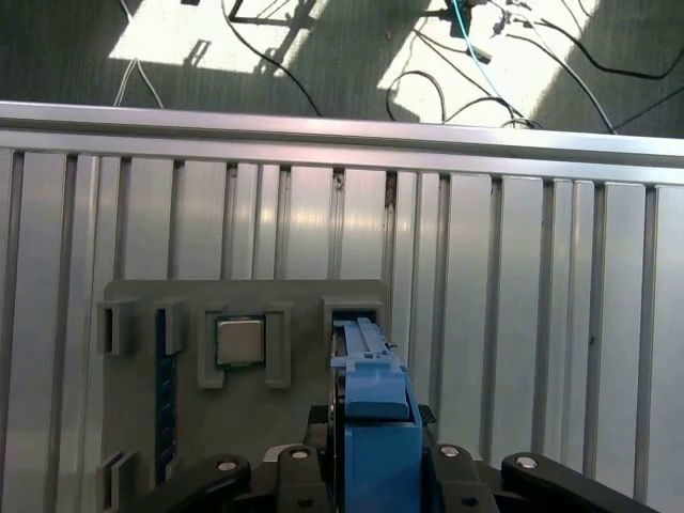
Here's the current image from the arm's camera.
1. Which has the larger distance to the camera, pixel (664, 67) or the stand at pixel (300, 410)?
pixel (664, 67)
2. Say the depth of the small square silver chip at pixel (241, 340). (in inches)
11.6in
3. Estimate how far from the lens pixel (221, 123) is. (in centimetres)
31.7cm
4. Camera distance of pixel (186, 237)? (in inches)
12.4in
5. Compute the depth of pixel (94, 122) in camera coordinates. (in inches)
12.4in
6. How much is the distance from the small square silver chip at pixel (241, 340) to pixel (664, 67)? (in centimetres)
147.6cm
